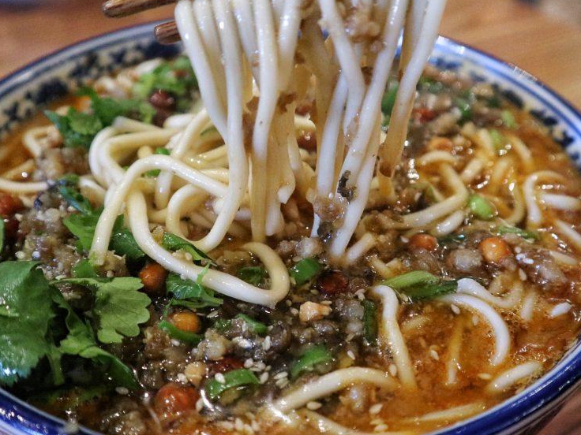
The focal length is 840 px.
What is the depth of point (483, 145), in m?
0.270
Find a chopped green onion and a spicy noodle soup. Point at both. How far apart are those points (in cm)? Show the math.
Chopped green onion: pixel (420, 284), depth ≈ 21.5 cm
Spicy noodle soup: pixel (327, 303), depth ≈ 20.8 cm
Gap in the image plane ≈ 2.4 cm
Depth gap = 21.5 − 20.8 = 0.7 cm
Straight-line distance = √(gap in the image plane² + depth gap²) = √(2.4² + 0.7²) = 2.5 cm
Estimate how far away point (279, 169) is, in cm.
21.0
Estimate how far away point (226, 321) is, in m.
0.202
